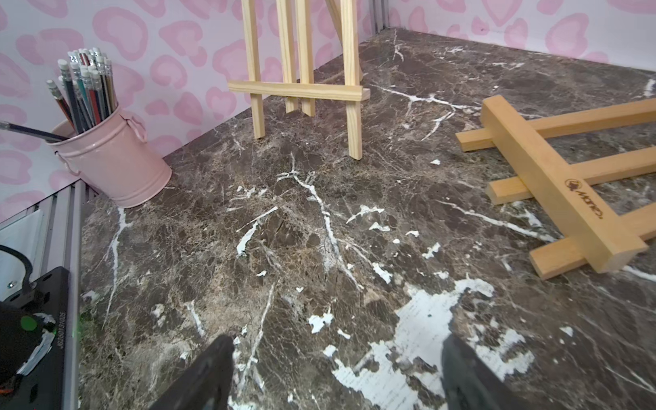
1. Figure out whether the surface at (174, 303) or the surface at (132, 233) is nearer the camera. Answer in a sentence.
The surface at (174, 303) is the nearer one.
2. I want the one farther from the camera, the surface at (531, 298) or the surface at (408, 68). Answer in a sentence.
The surface at (408, 68) is deeper.
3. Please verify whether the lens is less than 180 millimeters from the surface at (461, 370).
yes
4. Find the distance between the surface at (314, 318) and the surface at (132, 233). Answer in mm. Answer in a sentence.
It's about 293 millimeters.
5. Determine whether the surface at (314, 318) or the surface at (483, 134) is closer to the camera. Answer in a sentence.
Pretty sure it's the surface at (314, 318).
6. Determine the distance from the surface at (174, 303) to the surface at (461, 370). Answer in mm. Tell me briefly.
approx 291 millimeters
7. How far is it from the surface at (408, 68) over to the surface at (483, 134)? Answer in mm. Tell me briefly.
Around 238 millimeters, point to point.
